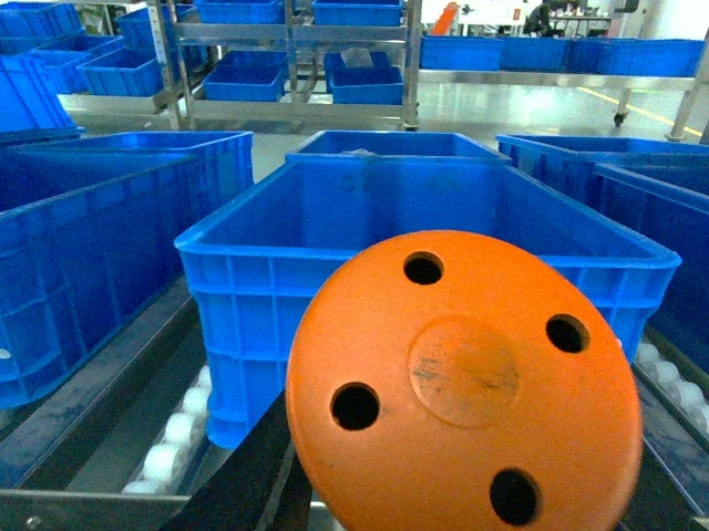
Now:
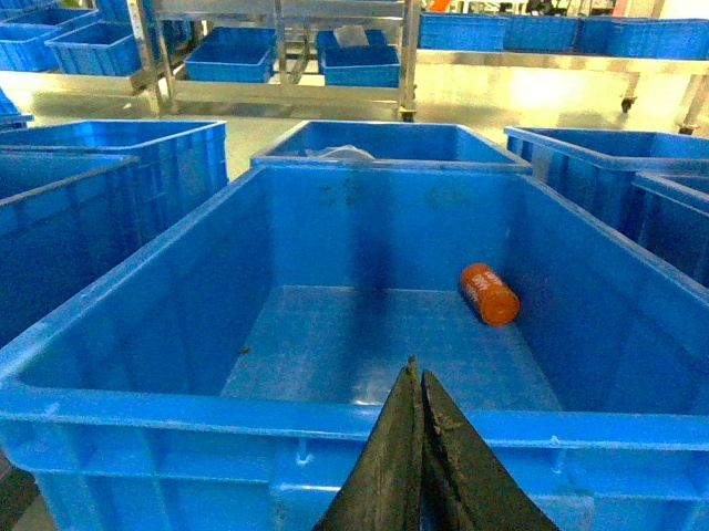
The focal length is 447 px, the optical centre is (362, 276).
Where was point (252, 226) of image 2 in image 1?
[290, 203]
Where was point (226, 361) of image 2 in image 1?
hidden
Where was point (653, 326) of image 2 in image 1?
[579, 247]
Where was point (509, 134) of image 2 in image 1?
[499, 140]
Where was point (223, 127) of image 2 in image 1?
[250, 137]
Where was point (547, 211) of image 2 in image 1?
[520, 188]
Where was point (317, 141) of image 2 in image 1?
[333, 146]
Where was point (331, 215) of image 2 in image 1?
[351, 198]
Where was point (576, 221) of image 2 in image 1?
[537, 190]
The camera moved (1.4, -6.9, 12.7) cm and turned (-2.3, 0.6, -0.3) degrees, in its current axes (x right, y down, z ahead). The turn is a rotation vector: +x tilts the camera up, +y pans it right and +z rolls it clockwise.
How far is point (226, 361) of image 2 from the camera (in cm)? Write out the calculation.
Match in image 1: hidden, so can't triangulate
Depth by eye ≈ 40.1 cm
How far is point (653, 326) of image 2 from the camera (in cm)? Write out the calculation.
Match in image 1: (579, 247)
Lens distortion: small
With the camera's turn undone = (579, 247) rotated by (2.3, -0.6, 0.3) degrees = (574, 230)
Shift in y = 230 − 326 = -96 px
Pixels from centre = 230 − 276 = -46 px
Depth = (focal length × move down − pixels from centre × move ahead) ÷ shift = (447 × (-6.9) − (-46) × 12.7) ÷ (-96) = (-3084.3 − (-584.2)) ÷ (-96) = -2500.1 ÷ (-96) = 26.0 cm
